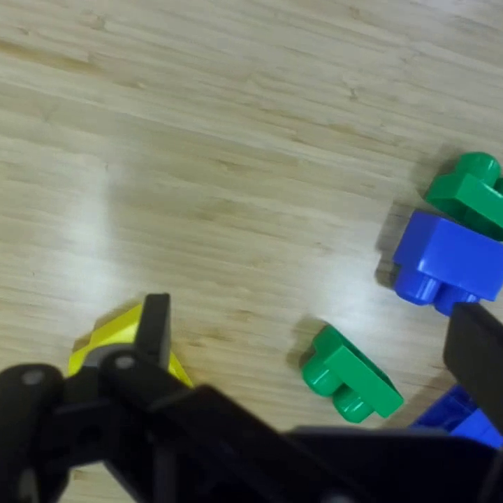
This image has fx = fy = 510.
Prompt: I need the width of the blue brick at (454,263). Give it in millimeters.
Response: 70 mm

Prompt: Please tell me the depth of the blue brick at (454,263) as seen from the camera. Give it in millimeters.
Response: 327 mm

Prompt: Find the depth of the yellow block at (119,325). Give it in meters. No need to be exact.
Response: 0.31 m

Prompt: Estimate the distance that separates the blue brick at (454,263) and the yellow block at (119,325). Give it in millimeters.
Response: 215 mm

